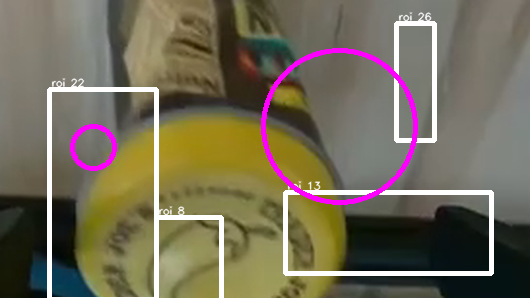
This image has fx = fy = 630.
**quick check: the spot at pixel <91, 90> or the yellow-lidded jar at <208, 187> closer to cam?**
The yellow-lidded jar at <208, 187>.

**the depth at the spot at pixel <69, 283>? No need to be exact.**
23cm.

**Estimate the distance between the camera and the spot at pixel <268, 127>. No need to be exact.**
11cm.

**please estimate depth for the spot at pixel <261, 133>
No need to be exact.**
11cm.

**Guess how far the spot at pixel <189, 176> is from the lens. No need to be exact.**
10cm.

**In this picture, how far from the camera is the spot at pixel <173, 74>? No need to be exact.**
12cm.

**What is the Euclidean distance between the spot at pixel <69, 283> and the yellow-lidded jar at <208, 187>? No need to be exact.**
15cm.

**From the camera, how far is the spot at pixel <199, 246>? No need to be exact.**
11cm.

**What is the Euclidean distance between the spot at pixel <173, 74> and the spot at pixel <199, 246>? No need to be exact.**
3cm.

